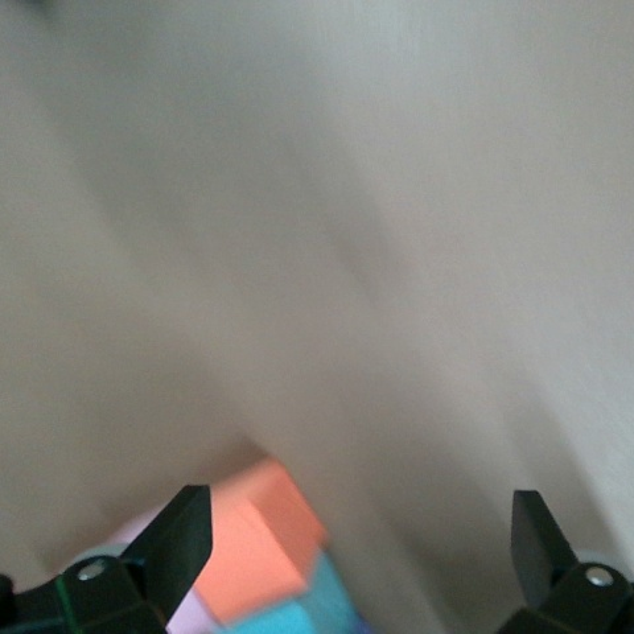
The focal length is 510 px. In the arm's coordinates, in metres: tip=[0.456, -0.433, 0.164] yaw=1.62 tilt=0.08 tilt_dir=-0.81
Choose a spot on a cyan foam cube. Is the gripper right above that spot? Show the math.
Cyan foam cube: pixel (321, 610)
Spot straight below the gripper: (396, 381)
Error right in the image ≈ -0.048 m
Error up in the image ≈ -0.139 m
Image right, in the arm's axes = (cos(yaw), sin(yaw)) = (cos(1.62), sin(1.62)) = (-0.049, 0.999)
Image up, in the arm's axes = (-sin(yaw), cos(yaw)) = (-0.999, -0.049)
Move = error right × image right + error up × image up = -0.048 × (-0.049, 0.999) + (-0.139) × (-0.999, -0.049) = (0.141, -0.041) m
New position = tip + move = (0.456, -0.433) + (0.141, -0.041) = (0.597, -0.474) m
Length of the move = √(0.141² + (-0.041)²) = 0.147 m
Lined up (within 0.02 m)? 0.147 ≥ 0.02, so no
